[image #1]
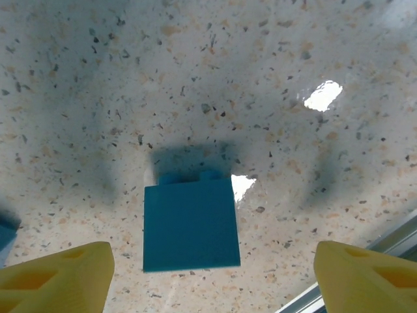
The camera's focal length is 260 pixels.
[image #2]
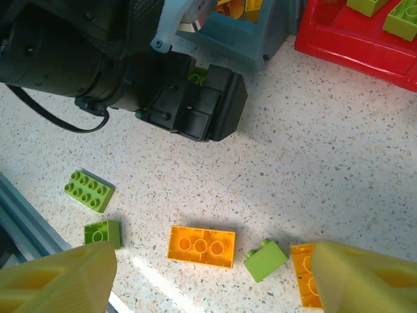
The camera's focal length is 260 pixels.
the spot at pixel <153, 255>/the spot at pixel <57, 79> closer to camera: The spot at pixel <57, 79>
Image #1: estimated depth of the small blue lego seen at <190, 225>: 8.7 cm
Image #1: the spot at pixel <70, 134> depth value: 9.6 cm
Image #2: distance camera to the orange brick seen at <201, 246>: 23.9 cm
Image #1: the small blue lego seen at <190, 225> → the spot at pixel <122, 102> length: 4.9 cm
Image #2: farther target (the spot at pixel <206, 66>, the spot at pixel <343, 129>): The spot at pixel <206, 66>
